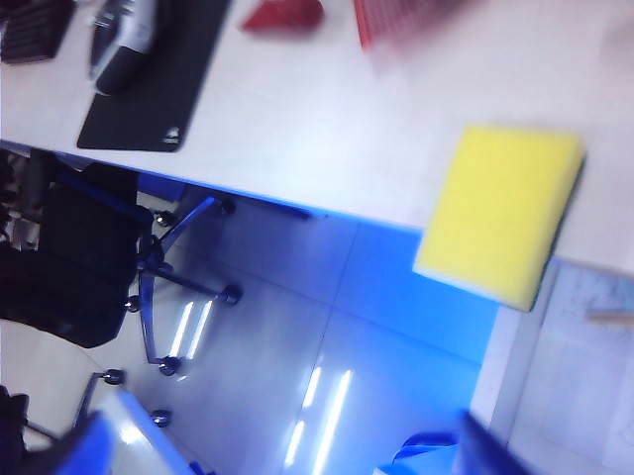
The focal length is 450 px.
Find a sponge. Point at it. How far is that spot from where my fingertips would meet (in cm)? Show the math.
Where the fingertips would meet: at (280, 411), depth: about 9.6 cm
Sponge: at (487, 241), depth: about 26.4 cm
Forward = object depth - fingertip depth = 26.4 - 9.6 = 16.8 cm
Right of the fingertips: about 10.6 cm
Down from the fingertips: about -3.4 cm
Distance = sqrt(forward^2 + right^2 + down^2) = sqrt(16.8^2 + 10.6^2 + (-3.4)^2) = 20.2 cm
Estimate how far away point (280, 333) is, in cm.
125.9
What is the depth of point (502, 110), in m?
0.316
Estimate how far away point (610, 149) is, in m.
0.267
